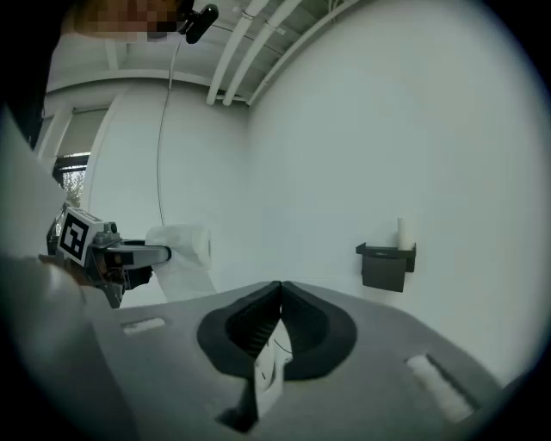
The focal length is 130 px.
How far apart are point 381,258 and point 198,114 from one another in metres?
1.775

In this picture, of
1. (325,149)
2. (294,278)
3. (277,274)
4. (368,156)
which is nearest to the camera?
(368,156)

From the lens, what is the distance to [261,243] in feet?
3.318

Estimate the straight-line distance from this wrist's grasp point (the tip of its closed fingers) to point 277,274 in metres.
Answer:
0.814

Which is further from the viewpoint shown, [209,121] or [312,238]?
[209,121]

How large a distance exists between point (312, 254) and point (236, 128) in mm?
1402

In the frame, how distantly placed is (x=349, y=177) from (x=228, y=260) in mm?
1063

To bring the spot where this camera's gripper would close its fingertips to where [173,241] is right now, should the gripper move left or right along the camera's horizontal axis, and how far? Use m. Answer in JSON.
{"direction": "left", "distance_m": 0.160}

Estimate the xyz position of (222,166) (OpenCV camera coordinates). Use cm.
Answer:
(-49.7, -47.6, 111.1)

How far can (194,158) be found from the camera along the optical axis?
0.994 metres

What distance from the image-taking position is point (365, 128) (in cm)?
40.1

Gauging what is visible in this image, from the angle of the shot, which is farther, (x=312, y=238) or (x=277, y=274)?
(x=277, y=274)

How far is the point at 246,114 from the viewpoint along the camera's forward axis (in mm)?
1258

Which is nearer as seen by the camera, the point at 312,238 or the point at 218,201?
the point at 312,238

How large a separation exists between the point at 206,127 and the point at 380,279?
1666 mm

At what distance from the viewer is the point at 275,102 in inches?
34.67

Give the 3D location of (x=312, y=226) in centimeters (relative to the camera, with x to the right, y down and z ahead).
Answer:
(18.4, 4.5, 63.8)

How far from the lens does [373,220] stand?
1.357ft

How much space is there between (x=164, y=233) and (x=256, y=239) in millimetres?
907

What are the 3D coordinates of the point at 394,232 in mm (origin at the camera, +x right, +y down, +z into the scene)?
(403, 48, 352)

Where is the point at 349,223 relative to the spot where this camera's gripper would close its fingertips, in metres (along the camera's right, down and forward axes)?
(0.305, -0.031, 0.384)

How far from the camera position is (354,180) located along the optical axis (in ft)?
1.535

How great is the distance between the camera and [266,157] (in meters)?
0.963

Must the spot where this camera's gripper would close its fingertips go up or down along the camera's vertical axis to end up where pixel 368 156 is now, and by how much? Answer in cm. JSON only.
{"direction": "up", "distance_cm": 29.1}

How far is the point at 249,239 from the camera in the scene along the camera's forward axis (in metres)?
1.176

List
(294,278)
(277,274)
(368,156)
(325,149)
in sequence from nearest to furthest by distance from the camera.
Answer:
(368,156) < (325,149) < (294,278) < (277,274)

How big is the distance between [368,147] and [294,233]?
0.556 meters
